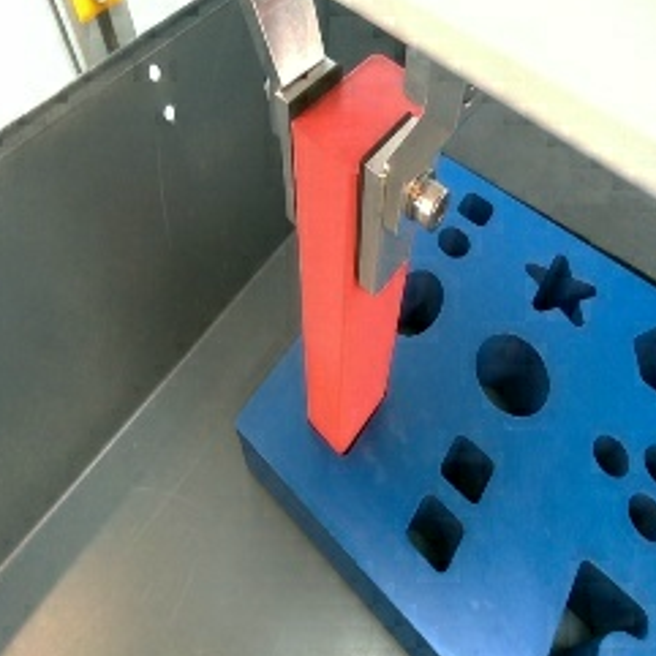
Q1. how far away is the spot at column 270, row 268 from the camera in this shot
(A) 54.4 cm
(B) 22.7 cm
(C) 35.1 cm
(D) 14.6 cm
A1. C

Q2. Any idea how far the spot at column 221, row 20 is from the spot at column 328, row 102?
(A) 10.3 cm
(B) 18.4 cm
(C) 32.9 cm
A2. B

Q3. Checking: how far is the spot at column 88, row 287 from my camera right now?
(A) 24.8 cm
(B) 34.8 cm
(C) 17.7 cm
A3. A

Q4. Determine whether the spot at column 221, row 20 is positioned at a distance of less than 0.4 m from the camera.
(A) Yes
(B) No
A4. A

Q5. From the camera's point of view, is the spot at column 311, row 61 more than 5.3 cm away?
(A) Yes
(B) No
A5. A

